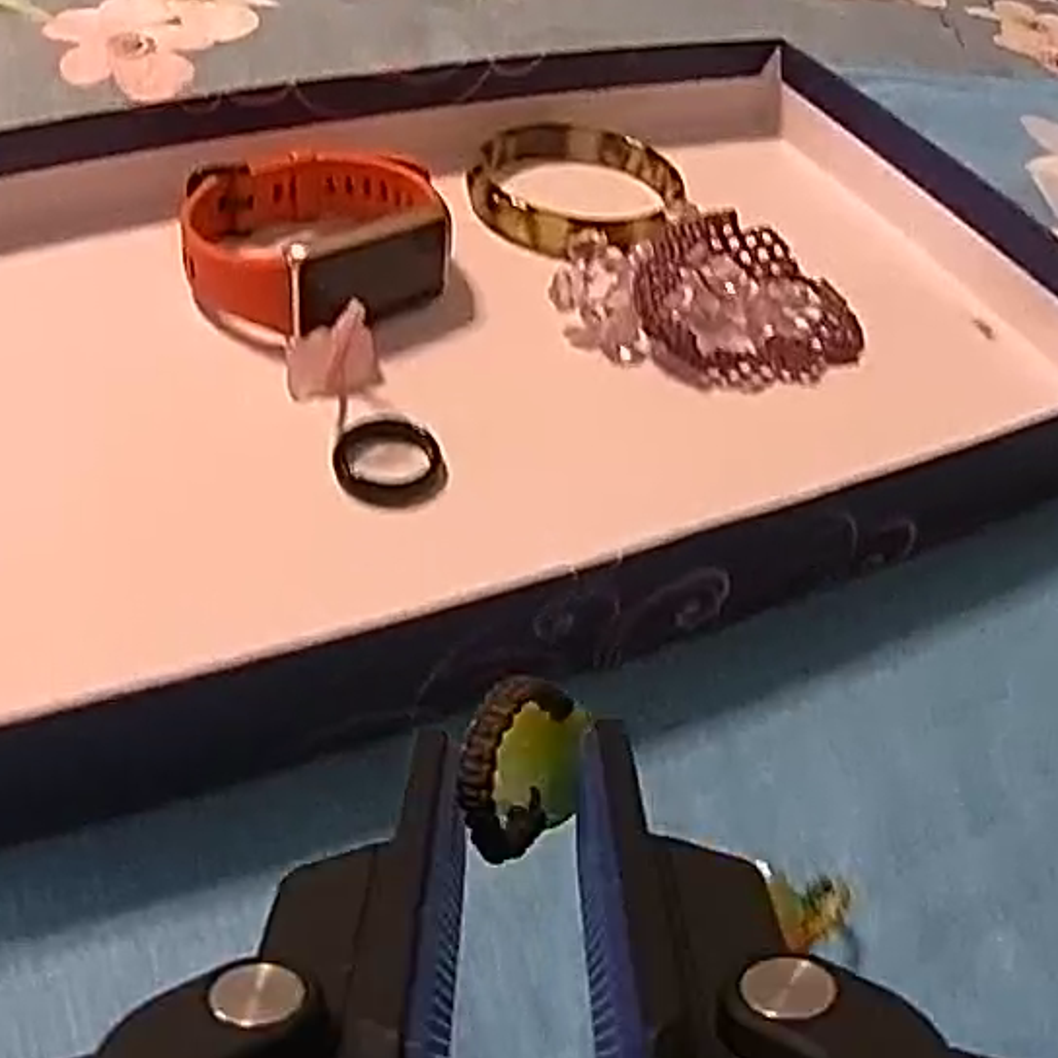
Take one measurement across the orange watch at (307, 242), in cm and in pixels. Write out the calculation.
True size ≈ 6.2 cm
Edge pixels: (186, 263), (448, 218)
Apparent size = √((448 − 186)² + (263 − 218)²) = 266 px
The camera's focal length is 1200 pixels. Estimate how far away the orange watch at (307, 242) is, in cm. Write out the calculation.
Depth = focal length × true size ÷ apparent size = 1200 × 6.2 ÷ 266 = 28.0 cm
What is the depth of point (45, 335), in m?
0.269
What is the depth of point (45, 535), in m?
0.222
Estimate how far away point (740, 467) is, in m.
0.259
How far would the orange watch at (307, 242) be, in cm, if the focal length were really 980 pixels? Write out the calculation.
Depth = focal length × true size ÷ apparent size = 980 × 6.2 ÷ 266 = 22.8 cm
